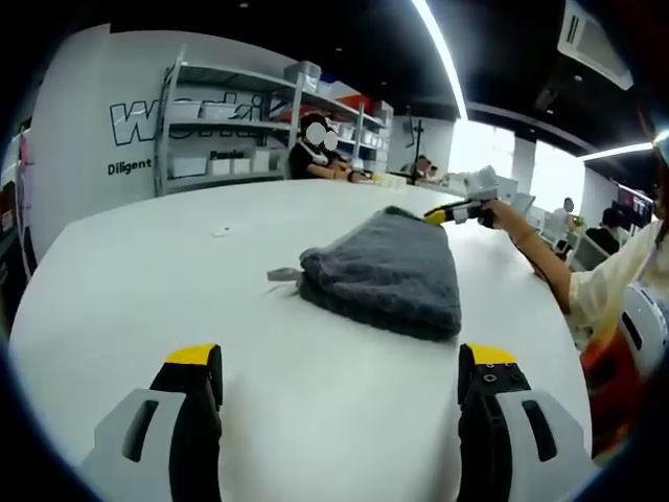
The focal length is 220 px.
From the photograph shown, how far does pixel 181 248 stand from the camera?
29.5cm

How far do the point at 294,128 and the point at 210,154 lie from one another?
104.5 centimetres

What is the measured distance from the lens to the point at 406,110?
4.839 metres

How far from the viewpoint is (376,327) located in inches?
7.68

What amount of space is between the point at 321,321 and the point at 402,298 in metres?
0.077

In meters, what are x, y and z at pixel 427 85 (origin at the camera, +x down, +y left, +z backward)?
(-3.410, -1.814, -3.345)

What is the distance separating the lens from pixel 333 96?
11.647 feet

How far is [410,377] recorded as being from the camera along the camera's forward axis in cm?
14.3

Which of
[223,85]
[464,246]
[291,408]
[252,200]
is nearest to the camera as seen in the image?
[291,408]

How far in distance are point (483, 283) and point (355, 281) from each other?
219 millimetres

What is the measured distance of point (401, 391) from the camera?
131 millimetres

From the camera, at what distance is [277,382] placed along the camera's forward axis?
13.0cm

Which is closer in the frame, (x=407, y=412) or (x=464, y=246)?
(x=407, y=412)

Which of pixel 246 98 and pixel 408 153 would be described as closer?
pixel 246 98

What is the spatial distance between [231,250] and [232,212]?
23.2 cm

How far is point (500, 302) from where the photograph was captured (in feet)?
0.795

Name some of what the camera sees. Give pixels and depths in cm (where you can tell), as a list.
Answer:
- towel (387, 275)
- desk (156, 272): 22.0 cm

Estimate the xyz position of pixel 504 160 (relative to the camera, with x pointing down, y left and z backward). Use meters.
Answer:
(-2.301, -4.195, -4.109)
